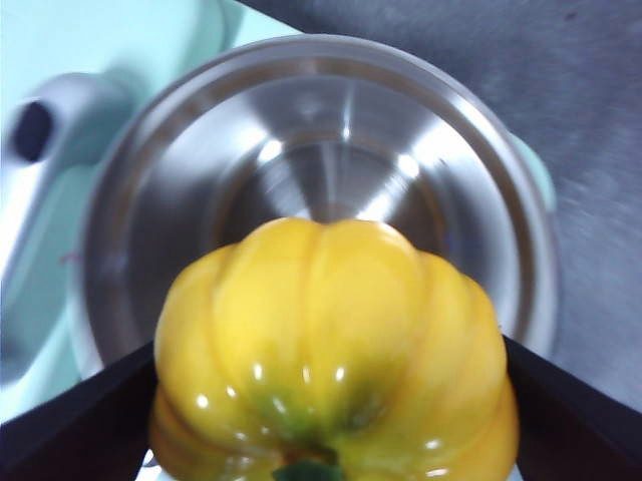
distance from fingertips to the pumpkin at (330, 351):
1.9 in.
